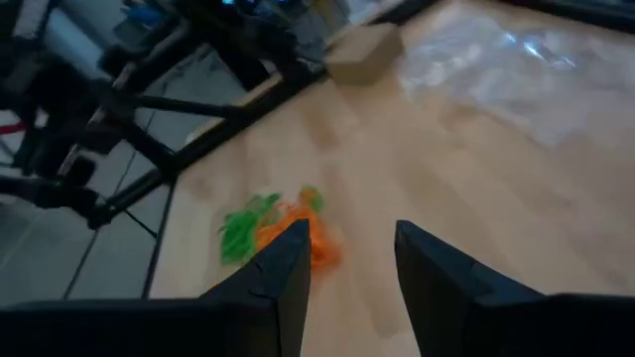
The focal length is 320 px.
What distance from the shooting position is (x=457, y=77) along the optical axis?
458 mm

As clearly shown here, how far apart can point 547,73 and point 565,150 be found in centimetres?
12.0

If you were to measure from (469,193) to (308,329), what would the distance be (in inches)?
8.44

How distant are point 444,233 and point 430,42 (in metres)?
0.387

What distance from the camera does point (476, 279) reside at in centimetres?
6.5

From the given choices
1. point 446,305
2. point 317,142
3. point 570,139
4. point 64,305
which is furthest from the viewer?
point 317,142

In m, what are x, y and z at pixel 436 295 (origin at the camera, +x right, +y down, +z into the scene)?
(0.026, 0.026, 0.073)

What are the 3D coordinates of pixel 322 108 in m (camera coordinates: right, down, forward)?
(0.004, -0.133, 0.604)

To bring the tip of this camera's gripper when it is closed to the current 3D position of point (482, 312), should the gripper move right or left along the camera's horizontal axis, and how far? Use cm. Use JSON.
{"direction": "right", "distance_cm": 1.7}

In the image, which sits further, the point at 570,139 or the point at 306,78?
the point at 306,78

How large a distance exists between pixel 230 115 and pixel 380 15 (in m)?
0.397

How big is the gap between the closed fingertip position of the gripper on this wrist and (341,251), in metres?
0.264

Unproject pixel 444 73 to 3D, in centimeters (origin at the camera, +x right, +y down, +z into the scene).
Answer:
(18.4, -15.8, 48.0)

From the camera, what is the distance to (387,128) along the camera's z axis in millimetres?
468

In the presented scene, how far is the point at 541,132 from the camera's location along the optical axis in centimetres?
33.1

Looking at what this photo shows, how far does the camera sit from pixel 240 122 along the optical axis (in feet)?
2.390

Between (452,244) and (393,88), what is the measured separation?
305mm

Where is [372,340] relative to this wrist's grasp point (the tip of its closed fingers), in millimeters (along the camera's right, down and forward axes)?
(35, 124, 175)

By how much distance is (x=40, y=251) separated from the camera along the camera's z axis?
3112 millimetres

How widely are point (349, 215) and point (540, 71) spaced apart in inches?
11.18

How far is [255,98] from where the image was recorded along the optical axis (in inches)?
29.66

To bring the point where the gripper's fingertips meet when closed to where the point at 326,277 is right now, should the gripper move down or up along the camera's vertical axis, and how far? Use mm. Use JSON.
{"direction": "down", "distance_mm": 88}

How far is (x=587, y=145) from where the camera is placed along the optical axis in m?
0.297

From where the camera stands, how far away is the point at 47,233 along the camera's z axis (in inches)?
132.49

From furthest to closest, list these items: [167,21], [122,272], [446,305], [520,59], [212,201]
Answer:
1. [122,272]
2. [167,21]
3. [212,201]
4. [520,59]
5. [446,305]

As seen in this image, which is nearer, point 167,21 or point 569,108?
point 569,108

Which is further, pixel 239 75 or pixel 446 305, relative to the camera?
pixel 239 75
